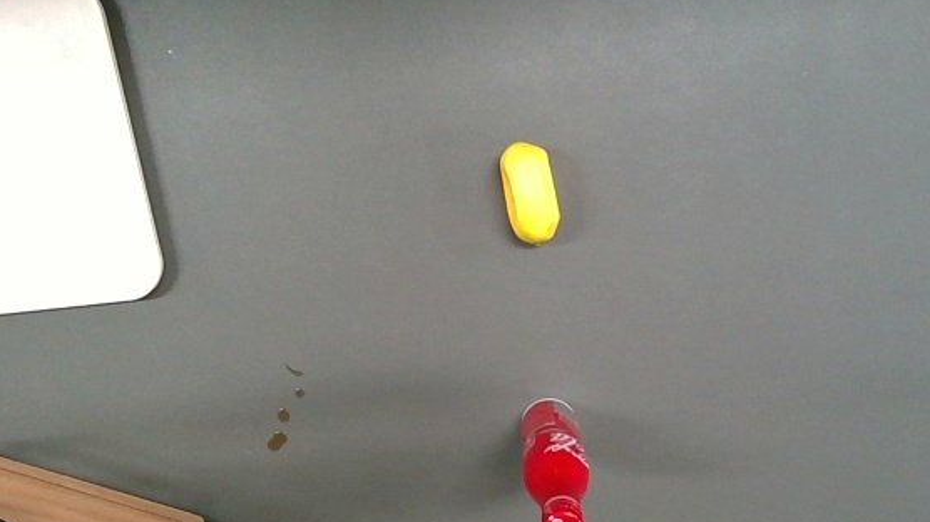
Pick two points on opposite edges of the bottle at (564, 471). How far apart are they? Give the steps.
True size ≈ 4.9 cm
Edge pixels: (524, 473), (587, 470)
Size in the image = sqrt((587 - 524)^2 + (473 - 470)^2) = 63 px
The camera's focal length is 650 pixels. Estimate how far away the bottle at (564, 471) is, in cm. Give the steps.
Distance from the camera = focal length * true size / size in the image = 650 * 4.9 / 63 = 50.6 cm
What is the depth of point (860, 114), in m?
0.556
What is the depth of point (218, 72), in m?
0.537
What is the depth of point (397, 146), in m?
0.554
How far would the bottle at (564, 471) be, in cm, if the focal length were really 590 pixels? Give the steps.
Distance from the camera = focal length * true size / size in the image = 590 * 4.9 / 63 = 45.9 cm
